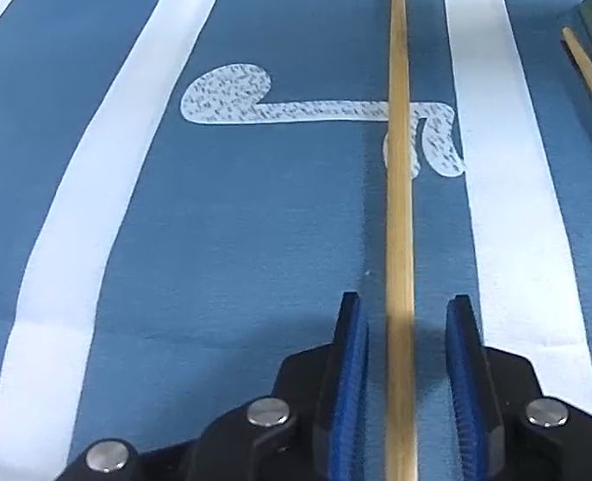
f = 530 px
[request] Okay, the spot at (551, 168) versus the spot at (384, 378): which one's closer to the camera? Tell me briefly.
[reply] Looks like the spot at (384, 378).
[request] quick check: the spot at (408, 302) or the spot at (348, 394) closer to cam? Tell me briefly.
[reply] The spot at (348, 394) is nearer.
[request] The spot at (170, 289) vs the spot at (188, 424): is the first one farther from the camera? Yes or no?
[reply] yes
[request] Can you tell if the spot at (409, 225) is more than 30 centimetres away from the camera? Yes or no?
[reply] no
[request] What is the distance between the spot at (551, 168) and the spot at (188, 424), measured point to point (cm)? Round it. Tell me briefly.
[reply] It comes to 13 centimetres.
[request] What is the distance between the spot at (408, 302) and the spot at (384, 378), measured point to point (cm)? Round it. Tell me briefly.
[reply] Somewhere around 2 centimetres.
